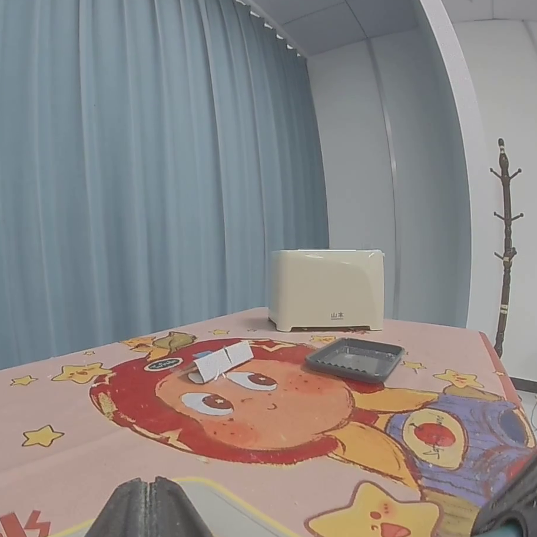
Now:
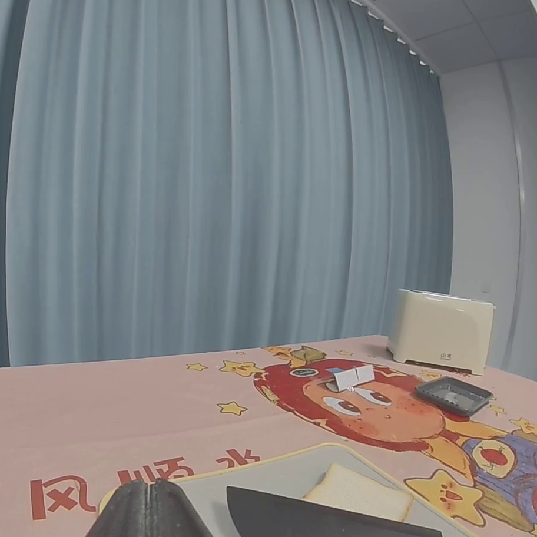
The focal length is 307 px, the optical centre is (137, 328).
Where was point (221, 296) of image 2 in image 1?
[87, 292]
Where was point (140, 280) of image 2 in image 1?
out of view
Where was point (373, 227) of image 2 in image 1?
[246, 204]
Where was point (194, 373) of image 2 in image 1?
[16, 390]
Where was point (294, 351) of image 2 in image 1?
[158, 340]
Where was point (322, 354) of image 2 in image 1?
[192, 337]
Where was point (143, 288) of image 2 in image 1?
out of view
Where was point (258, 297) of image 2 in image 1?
[131, 287]
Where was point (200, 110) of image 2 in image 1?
[47, 93]
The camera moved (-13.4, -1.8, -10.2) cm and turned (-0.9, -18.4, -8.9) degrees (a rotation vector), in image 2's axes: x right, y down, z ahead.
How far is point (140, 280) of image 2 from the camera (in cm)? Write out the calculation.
Same point in image 1: out of view, so can't triangulate
Depth ≈ 107.7 cm
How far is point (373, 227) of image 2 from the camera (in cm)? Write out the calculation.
Same point in image 1: (246, 204)
Lens distortion: too large to triangulate
Depth ≈ 140.6 cm
